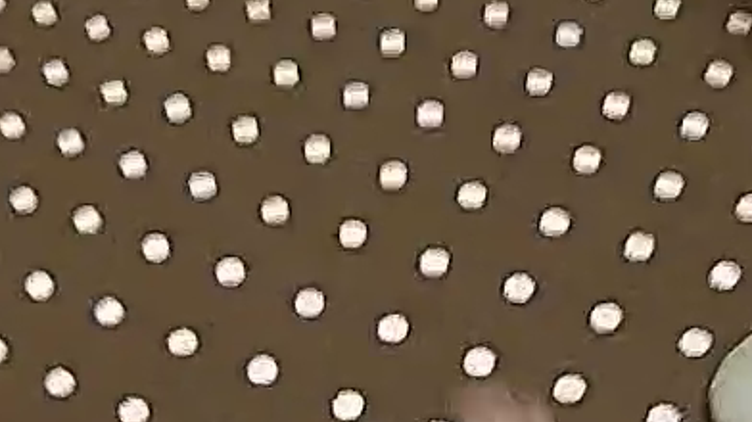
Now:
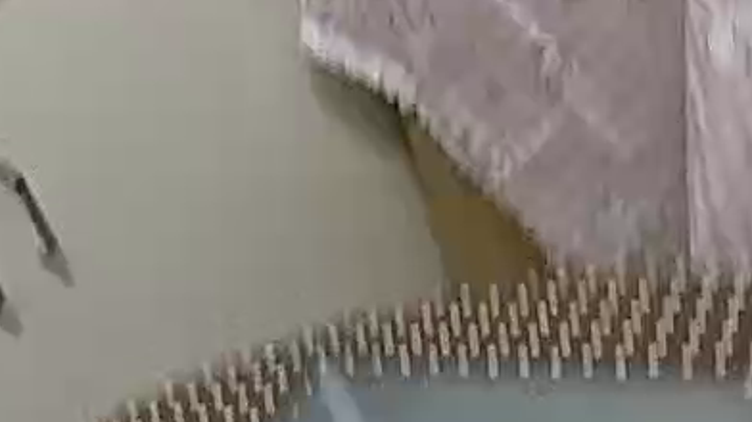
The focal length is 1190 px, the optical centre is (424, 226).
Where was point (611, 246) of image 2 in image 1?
out of view
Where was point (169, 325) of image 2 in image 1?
out of view
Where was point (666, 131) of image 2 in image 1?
out of view
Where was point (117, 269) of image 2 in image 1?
out of view
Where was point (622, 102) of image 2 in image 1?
out of view
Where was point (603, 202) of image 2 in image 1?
out of view
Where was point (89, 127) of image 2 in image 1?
out of view
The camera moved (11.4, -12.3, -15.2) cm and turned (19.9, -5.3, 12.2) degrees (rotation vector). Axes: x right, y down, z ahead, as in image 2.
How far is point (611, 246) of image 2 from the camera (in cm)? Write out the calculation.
In image 1: out of view, so can't triangulate
Depth ~ 115.6 cm
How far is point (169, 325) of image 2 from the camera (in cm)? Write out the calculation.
In image 1: out of view, so can't triangulate
Depth ~ 108.6 cm
